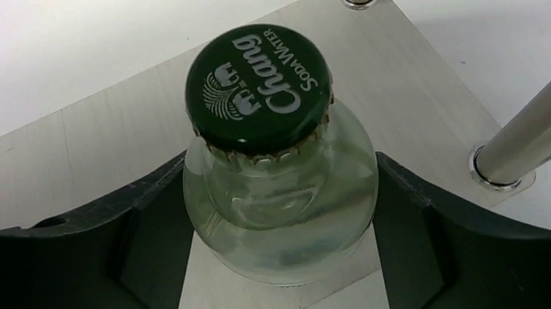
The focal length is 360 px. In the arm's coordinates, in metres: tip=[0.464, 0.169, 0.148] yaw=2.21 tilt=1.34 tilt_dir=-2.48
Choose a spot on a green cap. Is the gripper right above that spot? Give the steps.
Green cap: at (260, 91)
Spot straight below the gripper: (282, 152)
Error right in the picture ≈ 0.003 m
Error up in the picture ≈ -0.009 m, ignoring height (the point only appears above the landing spot because of the viewpoint)
Picture right, in the arm's axes = (cos(yaw), sin(yaw)) = (cos(2.21), sin(2.21)) = (-0.597, 0.803)
Picture up, in the arm's axes = (-sin(yaw), cos(yaw)) = (-0.803, -0.597)
Move = error right × picture right + error up × picture up = 0.003 × (-0.597, 0.803) + (-0.009) × (-0.803, -0.597) = (0.005, 0.008) m
Target = tip + move = (0.464, 0.169) + (0.005, 0.008) = (0.469, 0.177) m
Distance to move = √(0.005² + 0.008²) = 0.009 m
Lined up (within 0.02 m)? 0.009 < 0.02, so yes
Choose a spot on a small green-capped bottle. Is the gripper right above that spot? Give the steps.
Small green-capped bottle: at (280, 171)
Spot straight below the gripper: (282, 152)
Error right in the picture ≈ 0.007 m
Error up in the picture ≈ -0.025 m
Picture right, in the arm's axes = (cos(yaw), sin(yaw)) = (cos(2.21), sin(2.21)) = (-0.597, 0.803)
Picture up, in the arm's axes = (-sin(yaw), cos(yaw)) = (-0.803, -0.597)
Move = error right × picture right + error up × picture up = 0.007 × (-0.597, 0.803) + (-0.025) × (-0.803, -0.597) = (0.016, 0.021) m
Target = tip + move = (0.464, 0.169) + (0.016, 0.021) = (0.480, 0.190) m
Distance to move = √(0.016² + 0.021²) = 0.026 m
Lined up (within 0.02 m)? 0.026 ≥ 0.02, so no
